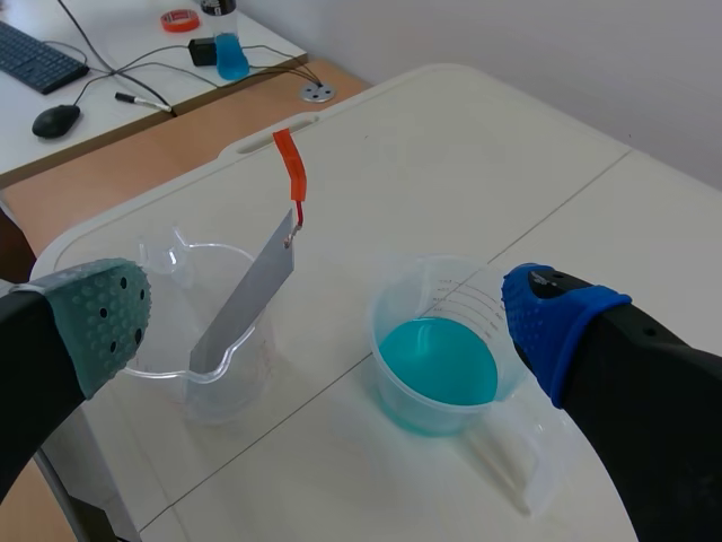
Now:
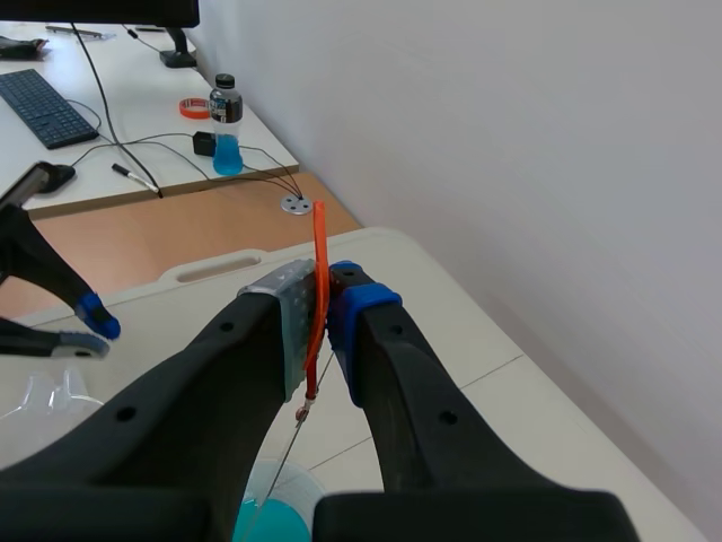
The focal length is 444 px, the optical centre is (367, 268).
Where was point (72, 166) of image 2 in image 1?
[75, 105]
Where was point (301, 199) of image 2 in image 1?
[321, 86]
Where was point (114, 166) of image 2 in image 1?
[117, 95]
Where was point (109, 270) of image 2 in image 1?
hidden
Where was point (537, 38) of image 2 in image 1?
out of view
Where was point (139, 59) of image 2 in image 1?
out of view
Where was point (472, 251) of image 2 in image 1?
[529, 79]
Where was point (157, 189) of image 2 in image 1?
[169, 107]
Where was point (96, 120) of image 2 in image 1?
[80, 55]
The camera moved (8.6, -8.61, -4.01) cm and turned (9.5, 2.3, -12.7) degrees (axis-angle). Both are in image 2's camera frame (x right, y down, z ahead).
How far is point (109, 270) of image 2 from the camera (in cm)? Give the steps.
Match in image 1: hidden, so can't triangulate
Estimated depth: about 77.6 cm
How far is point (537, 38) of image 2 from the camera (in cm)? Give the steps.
Match in image 1: out of view, so can't triangulate
Estimated depth: about 55.4 cm
